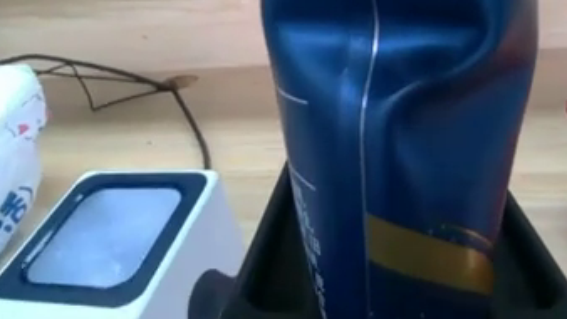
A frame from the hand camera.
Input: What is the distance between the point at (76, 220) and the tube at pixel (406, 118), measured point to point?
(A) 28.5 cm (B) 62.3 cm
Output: A
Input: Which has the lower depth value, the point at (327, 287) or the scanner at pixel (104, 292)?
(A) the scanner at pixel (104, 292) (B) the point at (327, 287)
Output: B
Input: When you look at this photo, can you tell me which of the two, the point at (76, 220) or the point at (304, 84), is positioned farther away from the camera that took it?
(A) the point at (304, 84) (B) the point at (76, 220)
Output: B
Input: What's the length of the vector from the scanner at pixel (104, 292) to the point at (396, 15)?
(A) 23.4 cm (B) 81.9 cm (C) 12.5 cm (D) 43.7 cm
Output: A
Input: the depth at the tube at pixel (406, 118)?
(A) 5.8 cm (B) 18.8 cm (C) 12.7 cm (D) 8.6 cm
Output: A
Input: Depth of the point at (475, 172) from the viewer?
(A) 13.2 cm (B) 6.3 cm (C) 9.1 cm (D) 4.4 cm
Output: B
